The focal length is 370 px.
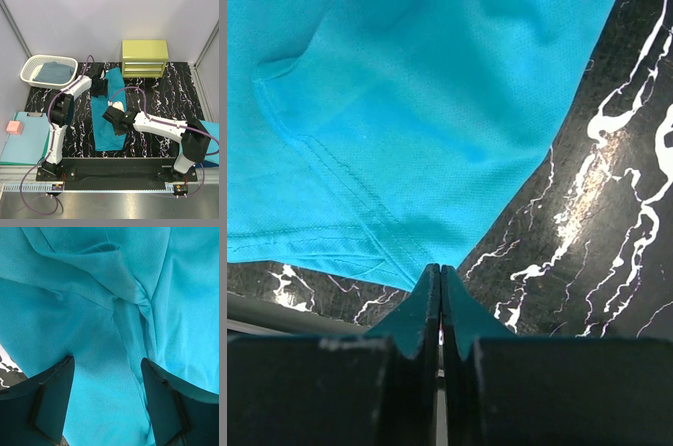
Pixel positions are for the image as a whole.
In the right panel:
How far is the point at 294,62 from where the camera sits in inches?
7.22

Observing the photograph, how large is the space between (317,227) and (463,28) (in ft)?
0.452

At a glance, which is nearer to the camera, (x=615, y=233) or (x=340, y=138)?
(x=340, y=138)

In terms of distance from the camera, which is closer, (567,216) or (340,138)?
(340,138)

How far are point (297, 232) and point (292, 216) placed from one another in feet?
0.035

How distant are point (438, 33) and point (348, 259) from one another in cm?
13.9

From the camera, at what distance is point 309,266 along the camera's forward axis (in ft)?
0.759

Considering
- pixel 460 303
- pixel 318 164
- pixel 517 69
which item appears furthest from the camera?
pixel 318 164

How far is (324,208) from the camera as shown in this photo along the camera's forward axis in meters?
0.215

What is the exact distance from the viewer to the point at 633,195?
0.735 feet

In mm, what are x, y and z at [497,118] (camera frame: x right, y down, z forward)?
(25, -54, 188)

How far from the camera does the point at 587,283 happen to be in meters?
0.250

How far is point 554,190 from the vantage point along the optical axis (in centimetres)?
22.2

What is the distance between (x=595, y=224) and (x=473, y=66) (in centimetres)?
12.4

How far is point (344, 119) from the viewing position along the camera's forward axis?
194 millimetres

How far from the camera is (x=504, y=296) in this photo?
25.3cm

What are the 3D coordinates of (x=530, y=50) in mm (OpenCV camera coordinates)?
(39, -83, 176)
